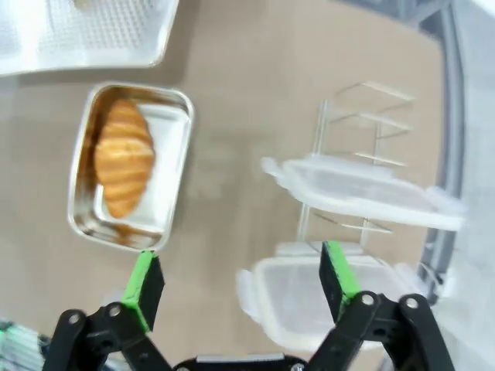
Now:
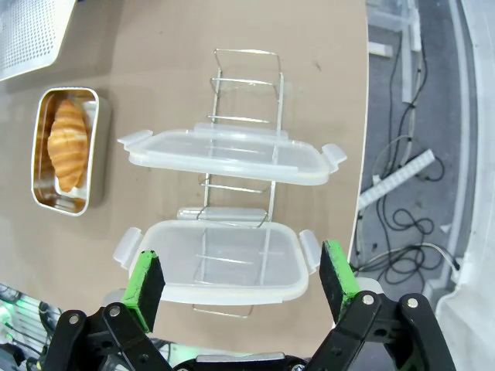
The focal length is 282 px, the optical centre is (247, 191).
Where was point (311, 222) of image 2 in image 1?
[393, 256]
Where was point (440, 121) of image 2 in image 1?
hidden
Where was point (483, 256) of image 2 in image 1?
[467, 274]
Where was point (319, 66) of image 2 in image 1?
[412, 109]
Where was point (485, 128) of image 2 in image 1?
[473, 156]
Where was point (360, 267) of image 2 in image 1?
hidden
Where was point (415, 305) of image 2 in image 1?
on the gripper
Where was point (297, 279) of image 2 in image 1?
hidden
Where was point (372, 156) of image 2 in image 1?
hidden
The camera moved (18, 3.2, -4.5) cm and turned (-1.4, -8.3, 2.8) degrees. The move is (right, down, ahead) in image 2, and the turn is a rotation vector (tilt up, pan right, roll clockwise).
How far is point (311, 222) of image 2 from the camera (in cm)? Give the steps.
Match in image 1: (393, 256)
Lens distortion: too large to triangulate
Estimated depth ~ 37.9 cm
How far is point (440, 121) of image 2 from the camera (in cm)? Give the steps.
Match in image 1: hidden, so can't triangulate
Estimated depth ~ 114.0 cm
